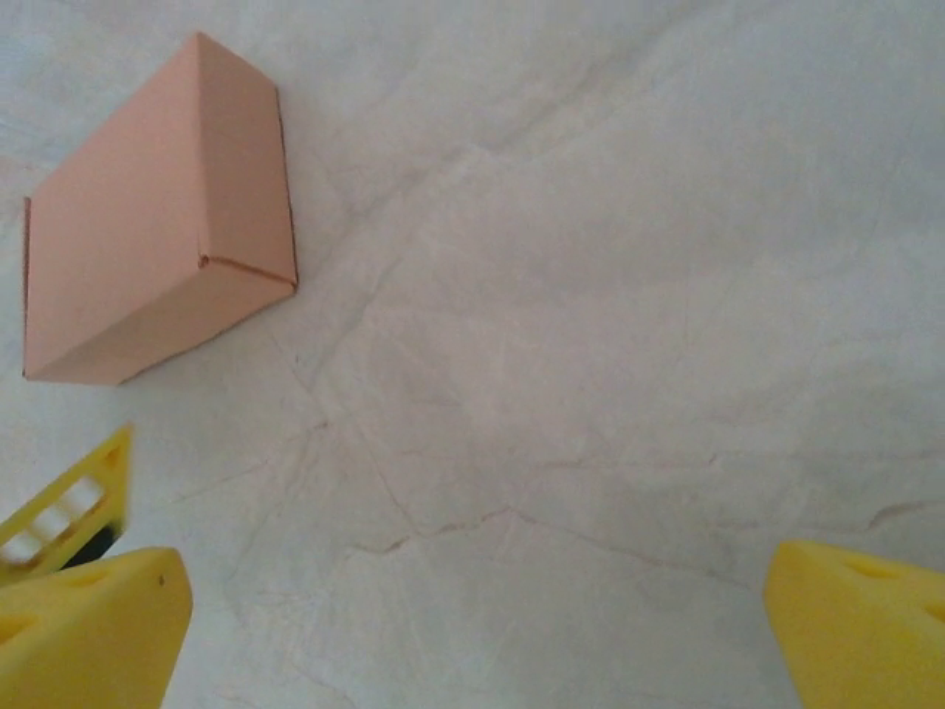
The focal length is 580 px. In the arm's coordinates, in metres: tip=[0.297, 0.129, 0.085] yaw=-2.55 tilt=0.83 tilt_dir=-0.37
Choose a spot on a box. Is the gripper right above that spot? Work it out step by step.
Box: at (158, 229)
Where the gripper would land: (622, 530)
Error right in the picture ≈ -0.159 m
Error up in the picture ≈ 0.107 m
Picture right, in the arm's axes = (cos(yaw), sin(yaw)) = (cos(-2.55), sin(-2.55)) = (-0.830, -0.558)
Picture up, in the arm's axes = (-sin(yaw), cos(yaw)) = (0.558, -0.830)
Move = error right × picture right + error up × picture up = -0.159 × (-0.830, -0.558) + 0.107 × (0.558, -0.830) = (0.192, 0.000) m
New position = tip + move = (0.297, 0.129) + (0.192, 0.000) = (0.489, 0.129) m
Length of the move = √(0.192² + 0.000²) = 0.192 m
Lined up (within 0.02 m)? 0.192 ≥ 0.02, so no
